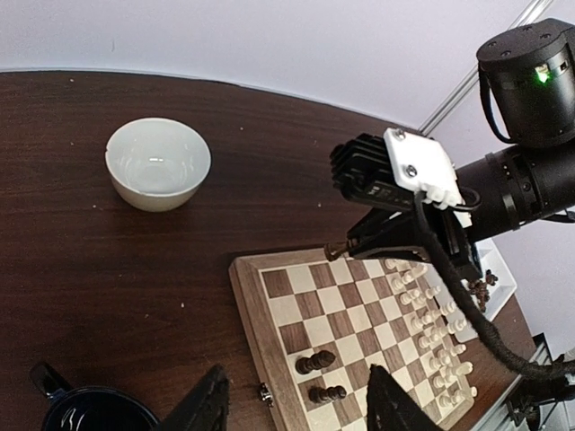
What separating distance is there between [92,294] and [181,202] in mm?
134

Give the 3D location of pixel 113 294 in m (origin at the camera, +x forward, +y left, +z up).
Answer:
(0.255, 0.179, -0.069)

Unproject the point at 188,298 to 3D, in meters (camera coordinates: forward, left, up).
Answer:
(0.291, 0.110, -0.076)

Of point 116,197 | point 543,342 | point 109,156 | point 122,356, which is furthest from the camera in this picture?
point 543,342

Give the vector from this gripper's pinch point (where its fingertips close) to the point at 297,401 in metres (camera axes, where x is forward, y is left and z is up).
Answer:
(0.162, -0.001, -0.116)

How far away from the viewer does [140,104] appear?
0.405 metres

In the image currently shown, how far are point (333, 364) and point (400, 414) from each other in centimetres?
25.3

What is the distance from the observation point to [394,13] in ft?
1.705

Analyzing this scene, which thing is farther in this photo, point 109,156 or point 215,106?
point 215,106

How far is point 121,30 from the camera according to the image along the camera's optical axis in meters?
0.387

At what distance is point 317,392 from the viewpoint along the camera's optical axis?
0.268 metres

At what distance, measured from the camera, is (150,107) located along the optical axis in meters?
0.411

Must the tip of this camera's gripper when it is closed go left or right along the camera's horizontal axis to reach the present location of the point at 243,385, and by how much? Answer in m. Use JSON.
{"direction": "left", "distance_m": 0.053}

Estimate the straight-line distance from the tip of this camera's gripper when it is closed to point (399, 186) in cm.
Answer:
10.6

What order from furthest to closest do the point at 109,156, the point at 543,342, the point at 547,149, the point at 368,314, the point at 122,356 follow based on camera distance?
the point at 543,342 > the point at 368,314 > the point at 109,156 > the point at 122,356 > the point at 547,149

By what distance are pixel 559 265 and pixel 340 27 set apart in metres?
0.763

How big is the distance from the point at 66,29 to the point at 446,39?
2.709 ft

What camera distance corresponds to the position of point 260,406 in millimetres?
261

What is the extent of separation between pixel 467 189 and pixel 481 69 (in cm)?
7.8

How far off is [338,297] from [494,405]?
1.252ft

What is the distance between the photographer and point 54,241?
249mm

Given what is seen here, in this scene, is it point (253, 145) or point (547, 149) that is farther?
point (253, 145)

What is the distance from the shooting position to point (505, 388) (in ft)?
1.381

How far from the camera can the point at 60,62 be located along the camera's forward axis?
0.378 metres

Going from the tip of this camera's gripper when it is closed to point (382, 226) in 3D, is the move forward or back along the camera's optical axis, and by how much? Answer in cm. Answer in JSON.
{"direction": "forward", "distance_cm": 13.4}

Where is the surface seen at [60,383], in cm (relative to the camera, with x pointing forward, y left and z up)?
(14.7, 16.5, -11.2)
